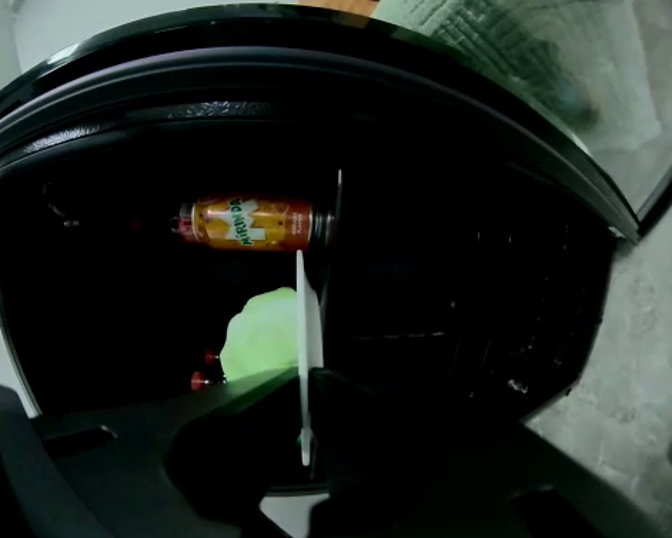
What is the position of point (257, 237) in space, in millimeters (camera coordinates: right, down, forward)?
(-69, -28, 181)

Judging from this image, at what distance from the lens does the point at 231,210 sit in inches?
6.60

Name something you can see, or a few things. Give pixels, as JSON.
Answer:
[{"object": "plate", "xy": [304, 336]}, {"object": "cabbage", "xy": [261, 336]}]

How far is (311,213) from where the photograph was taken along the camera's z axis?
0.185 metres

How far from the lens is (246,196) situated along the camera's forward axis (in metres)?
0.171

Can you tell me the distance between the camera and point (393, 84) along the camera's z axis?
7.1 cm

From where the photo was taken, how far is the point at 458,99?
2.96 inches

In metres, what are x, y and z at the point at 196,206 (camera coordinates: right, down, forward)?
(-0.124, -0.057, 0.164)

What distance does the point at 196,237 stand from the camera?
17.6cm

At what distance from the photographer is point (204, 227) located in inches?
6.63

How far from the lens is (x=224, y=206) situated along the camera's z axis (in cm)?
16.6
